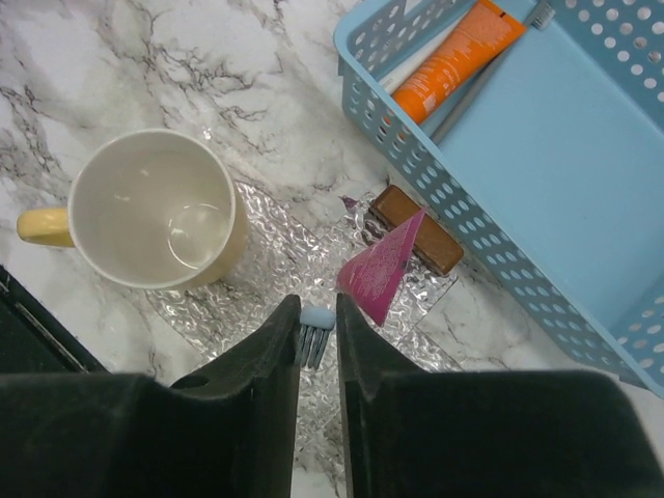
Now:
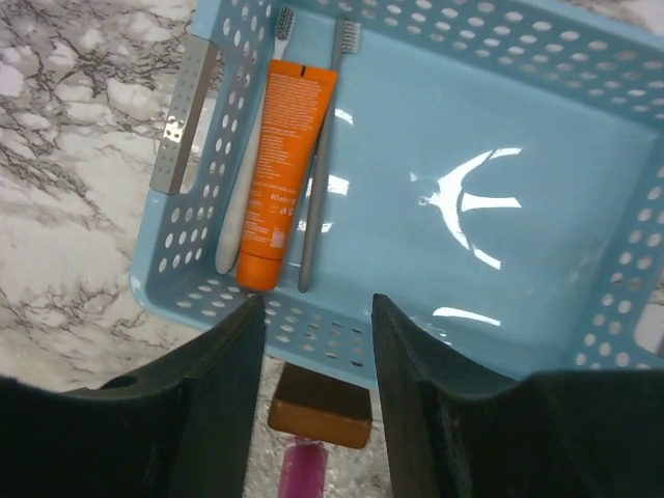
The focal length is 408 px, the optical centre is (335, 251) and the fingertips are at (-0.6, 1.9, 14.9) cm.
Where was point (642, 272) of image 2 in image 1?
out of view
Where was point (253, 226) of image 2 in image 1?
[417, 82]
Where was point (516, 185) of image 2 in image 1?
[619, 196]
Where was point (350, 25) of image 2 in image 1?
[548, 8]
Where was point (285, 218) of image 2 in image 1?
[443, 93]
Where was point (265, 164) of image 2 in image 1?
[448, 49]
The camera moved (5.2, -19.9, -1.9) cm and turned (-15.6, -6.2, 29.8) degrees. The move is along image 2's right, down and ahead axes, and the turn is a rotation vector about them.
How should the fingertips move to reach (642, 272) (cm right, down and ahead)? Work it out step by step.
Same point in image 1: out of view, so can't triangulate
Estimated depth ~ 24.7 cm
Right of the camera ~ 18.9 cm
Down from the camera ~ 1.3 cm
Offset = (right, down, depth) - fingertips = (18.9, 1.3, 24.7) - (-0.6, 1.9, 14.9) = (19.5, -0.6, 9.8) cm
Is that point where the fingertips would close? no
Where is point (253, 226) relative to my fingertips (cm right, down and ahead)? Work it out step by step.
Same point in image 1: (417, 82)
Lens distortion: small
Corrected for the turn = (417, 82) rotated by (15.6, 6.2, -29.8) degrees = (334, -105)
Shift in y = -105 - 226 = -331 px
Pixels from centre = -105 - 251 = -356 px
Depth = (focal length * move down - pixels from centre * move ahead) / shift = (408 * (-19.9) - (-356) * (-1.9)) / (-331) = (-8119.2 - 676.4) / (-331) = -8795.6 / (-331) = 26.6 cm
Right of the camera = (x - centre x) * depth / focal length = (253 - 335) * 26.6 / 408 = -5.3 cm
Down from the camera = (y - centre y) * depth / focal length = (226 - 251) * 26.6 / 408 = -1.6 cm
Offset = (right, down, depth) - fingertips = (-5.3, -1.6, 26.6) - (-0.6, 1.9, 14.9) = (-4.7, -3.5, 11.7) cm
Is that point where the fingertips would close? no
